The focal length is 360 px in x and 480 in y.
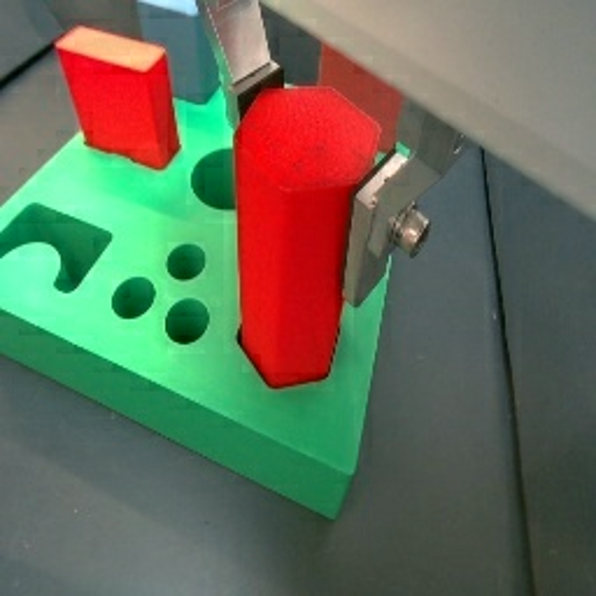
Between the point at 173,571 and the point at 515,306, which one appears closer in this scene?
the point at 173,571

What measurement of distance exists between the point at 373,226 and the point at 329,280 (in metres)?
0.028

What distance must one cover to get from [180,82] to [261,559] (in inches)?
10.20

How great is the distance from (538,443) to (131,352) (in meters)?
0.225

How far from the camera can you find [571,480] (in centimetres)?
18.5

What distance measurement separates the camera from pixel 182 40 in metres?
0.264

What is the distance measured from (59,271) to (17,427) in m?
0.072

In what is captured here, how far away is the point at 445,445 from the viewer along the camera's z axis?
216 millimetres

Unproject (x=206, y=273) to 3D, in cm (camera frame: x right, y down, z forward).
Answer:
(-4.8, -1.0, 20.4)

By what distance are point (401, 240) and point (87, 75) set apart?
0.214 meters

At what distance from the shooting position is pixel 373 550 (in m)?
0.186

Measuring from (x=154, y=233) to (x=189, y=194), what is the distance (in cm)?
3.4

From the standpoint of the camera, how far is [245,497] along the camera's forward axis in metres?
0.195

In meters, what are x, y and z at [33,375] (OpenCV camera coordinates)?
(-0.158, 0.036, 0.221)

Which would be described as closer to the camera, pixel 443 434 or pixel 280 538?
pixel 280 538

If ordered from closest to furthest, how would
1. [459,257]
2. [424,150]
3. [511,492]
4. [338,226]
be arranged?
1. [424,150]
2. [338,226]
3. [511,492]
4. [459,257]

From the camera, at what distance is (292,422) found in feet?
0.539

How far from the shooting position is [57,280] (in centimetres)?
19.8

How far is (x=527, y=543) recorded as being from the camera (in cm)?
19.2

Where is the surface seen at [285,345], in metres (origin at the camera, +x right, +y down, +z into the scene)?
(-0.003, 0.015, 0.154)

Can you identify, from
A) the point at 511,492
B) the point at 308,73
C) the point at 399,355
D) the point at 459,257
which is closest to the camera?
the point at 511,492

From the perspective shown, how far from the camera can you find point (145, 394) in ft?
0.592

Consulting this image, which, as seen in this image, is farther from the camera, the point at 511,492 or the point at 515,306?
the point at 515,306
